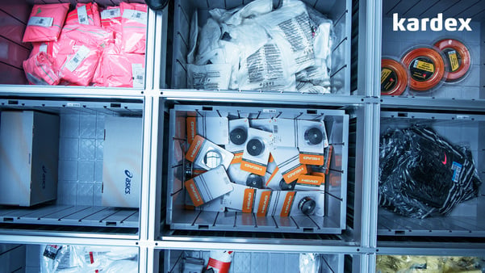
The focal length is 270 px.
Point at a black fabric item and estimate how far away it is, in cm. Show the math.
Pixel: (424, 173)
Edge pixels: (379, 160), (478, 189)
Span in the image = √((478 − 379)² + (189 − 160)²) = 103 px
Actual span ≈ 40.0 cm
Depth = focal length × actual span / span in the image = 270 × 40.0 / 103 = 104.9 cm
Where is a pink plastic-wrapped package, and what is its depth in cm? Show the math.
Pixel: (80, 52)
Edge pixels: (64, 79), (94, 26)
Span in the image = √((94 − 64)² + (79 − 26)²) = 61 px
Actual span ≈ 22.7 cm
Depth = focal length × actual span / span in the image = 270 × 22.7 / 61 = 100.5 cm
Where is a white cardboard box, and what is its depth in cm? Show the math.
Pixel: (122, 161)
Edge pixels: (120, 206), (123, 117)
Span in the image = √((123 − 120)² + (206 − 117)²) = 89 px
Actual span ≈ 32.3 cm
Depth = focal length × actual span / span in the image = 270 × 32.3 / 89 = 98.0 cm
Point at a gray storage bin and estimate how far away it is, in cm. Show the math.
Pixel: (251, 220)
Edge pixels: (167, 173), (354, 176)
Span in the image = √((354 − 167)² + (176 − 173)²) = 187 px
Actual span ≈ 66.0 cm
Depth = focal length × actual span / span in the image = 270 × 66.0 / 187 = 95.3 cm
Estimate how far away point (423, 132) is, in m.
1.102
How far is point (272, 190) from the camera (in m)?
1.085
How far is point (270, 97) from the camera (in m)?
0.849
